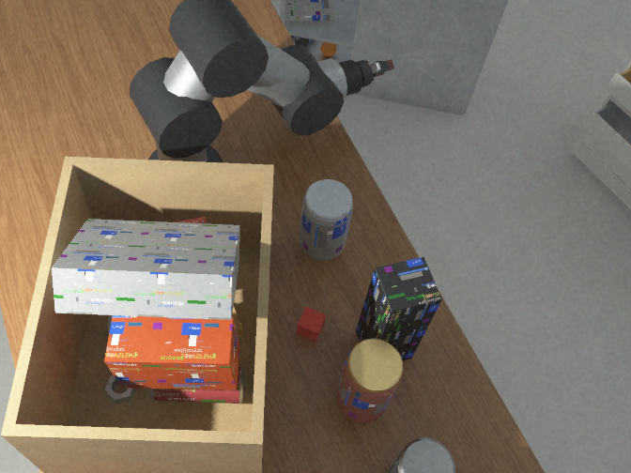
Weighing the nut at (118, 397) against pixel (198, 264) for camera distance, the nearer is pixel (198, 264).
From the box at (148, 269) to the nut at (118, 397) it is 28.8 centimetres.
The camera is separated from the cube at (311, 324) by 109.7 centimetres.
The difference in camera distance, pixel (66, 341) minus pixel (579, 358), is -117.3 centimetres.
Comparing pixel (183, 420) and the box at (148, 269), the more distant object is pixel (183, 420).
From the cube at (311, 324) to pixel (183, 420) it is 24.0 centimetres.
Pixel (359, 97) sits 264.5 centimetres from the camera.
